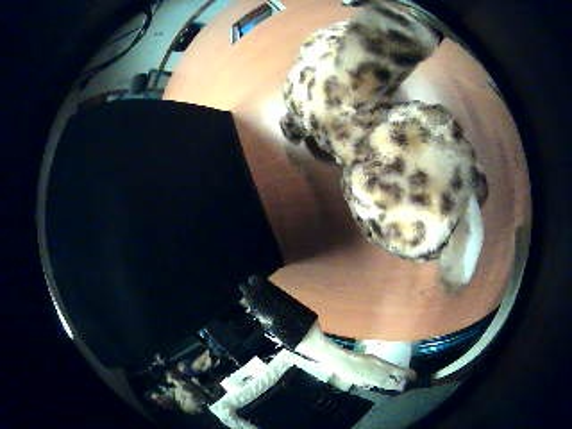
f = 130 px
Give me the range from the camera to the spot at [336, 295]. Tell me briefly.
I'd say 0.149 m.
Say which is nearer to the lens: the spot at [297, 281] or the spot at [302, 142]. Tell me briefly.
the spot at [302, 142]
Let me know the depth of the spot at [218, 238]. Tell me briefly.
The depth is 0.127 m.
how far away is the spot at [297, 283] from the camera in this shot
Tell me briefly.
Approximately 0.183 m.
